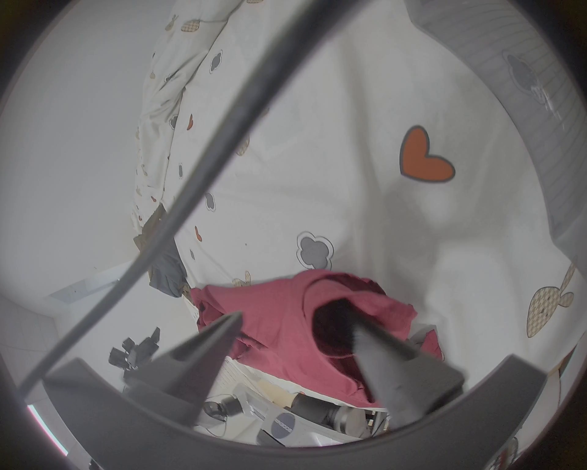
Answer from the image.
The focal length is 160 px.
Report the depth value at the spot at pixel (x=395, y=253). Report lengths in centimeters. Around 11.4cm
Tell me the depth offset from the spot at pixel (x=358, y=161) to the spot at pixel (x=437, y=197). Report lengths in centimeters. Around -2.7cm
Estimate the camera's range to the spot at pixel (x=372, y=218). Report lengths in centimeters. Around 11.8cm
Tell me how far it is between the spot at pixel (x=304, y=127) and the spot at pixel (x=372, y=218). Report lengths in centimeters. Around 10.0cm
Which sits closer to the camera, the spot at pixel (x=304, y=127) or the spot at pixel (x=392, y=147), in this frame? The spot at pixel (x=392, y=147)
